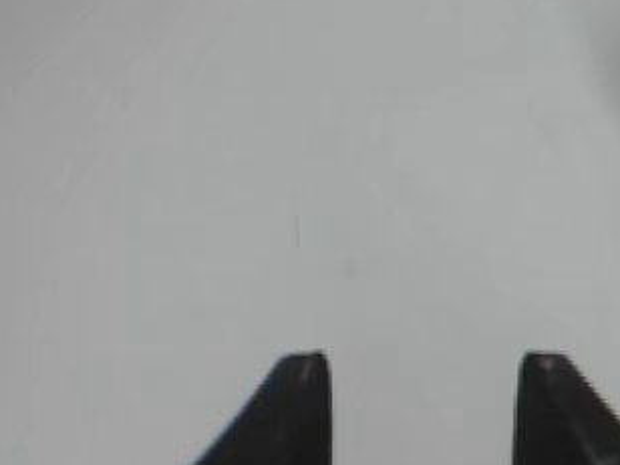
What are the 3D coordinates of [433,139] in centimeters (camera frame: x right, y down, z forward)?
(6.5, -4.9, 51.4)

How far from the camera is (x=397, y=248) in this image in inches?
18.43

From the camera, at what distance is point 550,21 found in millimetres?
576

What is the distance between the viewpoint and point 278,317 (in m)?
0.446

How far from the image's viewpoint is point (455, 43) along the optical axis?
1.860ft

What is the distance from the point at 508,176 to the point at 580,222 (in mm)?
45

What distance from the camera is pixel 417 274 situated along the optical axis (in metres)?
0.457

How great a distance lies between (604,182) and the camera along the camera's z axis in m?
0.490

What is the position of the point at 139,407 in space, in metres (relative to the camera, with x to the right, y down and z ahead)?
(-0.069, 0.071, 0.421)

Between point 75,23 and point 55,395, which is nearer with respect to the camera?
point 55,395

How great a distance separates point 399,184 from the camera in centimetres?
49.5

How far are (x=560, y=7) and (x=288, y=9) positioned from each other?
0.544 feet

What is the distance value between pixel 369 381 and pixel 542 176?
149mm

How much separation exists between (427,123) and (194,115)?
0.125m

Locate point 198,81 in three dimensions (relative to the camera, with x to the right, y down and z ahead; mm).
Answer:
(-62, -84, 553)

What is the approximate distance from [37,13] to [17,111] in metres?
0.086

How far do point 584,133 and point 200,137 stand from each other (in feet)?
0.668

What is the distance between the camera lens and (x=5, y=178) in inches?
20.11

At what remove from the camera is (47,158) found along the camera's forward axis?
518mm
